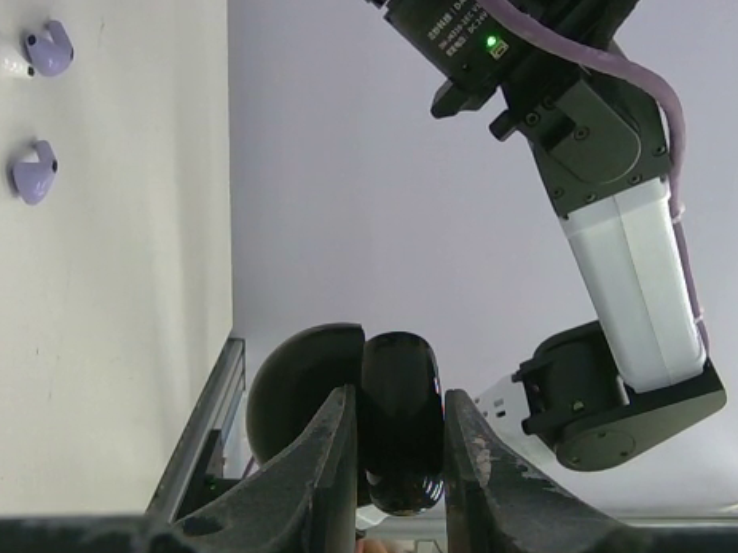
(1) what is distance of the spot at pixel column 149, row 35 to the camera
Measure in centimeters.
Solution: Roughly 41.7 cm.
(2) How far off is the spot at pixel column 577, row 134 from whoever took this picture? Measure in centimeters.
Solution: Depth: 26.6 cm.
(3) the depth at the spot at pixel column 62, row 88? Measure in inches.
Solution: Approximately 11.5 in.
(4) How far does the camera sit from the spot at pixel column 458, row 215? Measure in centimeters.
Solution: 81.8 cm or so.
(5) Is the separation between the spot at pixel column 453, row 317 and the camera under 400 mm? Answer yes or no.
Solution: No
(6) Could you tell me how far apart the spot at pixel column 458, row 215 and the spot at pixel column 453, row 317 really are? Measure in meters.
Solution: About 0.144 m, straight-line.
